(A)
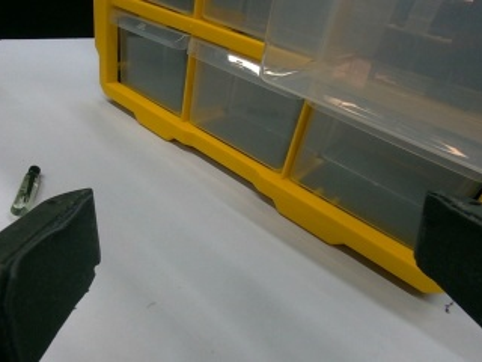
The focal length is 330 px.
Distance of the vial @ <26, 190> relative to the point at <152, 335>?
5.6 inches
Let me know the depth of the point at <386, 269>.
9.2 inches
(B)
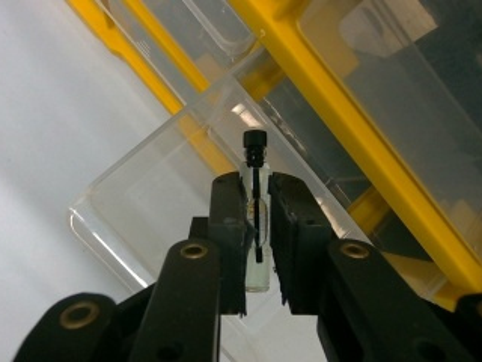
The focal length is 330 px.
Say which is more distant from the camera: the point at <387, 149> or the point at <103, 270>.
The point at <103, 270>
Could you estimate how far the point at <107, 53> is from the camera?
11.8 inches
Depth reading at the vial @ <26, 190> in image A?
8.9 inches
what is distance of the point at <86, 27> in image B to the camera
11.7 inches
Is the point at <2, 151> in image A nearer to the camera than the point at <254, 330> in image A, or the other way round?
The point at <254, 330> in image A
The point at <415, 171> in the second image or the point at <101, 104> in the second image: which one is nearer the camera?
The point at <415, 171> in the second image
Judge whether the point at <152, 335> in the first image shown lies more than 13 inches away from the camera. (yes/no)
No
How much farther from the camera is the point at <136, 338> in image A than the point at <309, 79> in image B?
2.1 inches
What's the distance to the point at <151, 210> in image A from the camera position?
9.7 inches
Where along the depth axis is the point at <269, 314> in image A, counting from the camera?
7.6 inches
